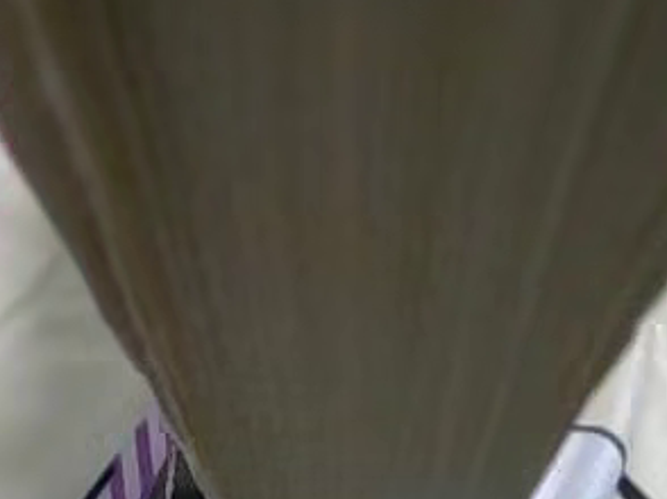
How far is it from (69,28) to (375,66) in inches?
0.57

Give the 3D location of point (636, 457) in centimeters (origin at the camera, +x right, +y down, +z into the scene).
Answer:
(9.2, 6.4, 29.0)

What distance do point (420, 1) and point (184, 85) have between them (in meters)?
0.011

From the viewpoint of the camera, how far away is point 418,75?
0.045 m

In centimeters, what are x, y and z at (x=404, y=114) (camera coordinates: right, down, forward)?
(0.3, -0.6, 4.6)

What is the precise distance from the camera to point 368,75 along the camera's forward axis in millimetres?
46

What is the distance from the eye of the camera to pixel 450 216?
0.156 feet

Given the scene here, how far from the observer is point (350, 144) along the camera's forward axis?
0.048 meters

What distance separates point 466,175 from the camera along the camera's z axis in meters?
0.046

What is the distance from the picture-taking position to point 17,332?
25.4 centimetres

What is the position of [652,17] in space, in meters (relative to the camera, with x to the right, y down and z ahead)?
(0.014, -0.010, 0.042)

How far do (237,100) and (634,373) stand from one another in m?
0.278

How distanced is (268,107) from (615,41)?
0.64 inches

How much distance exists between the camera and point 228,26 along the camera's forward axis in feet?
0.142

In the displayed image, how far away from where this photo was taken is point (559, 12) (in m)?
0.042

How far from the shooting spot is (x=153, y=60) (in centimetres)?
4.2
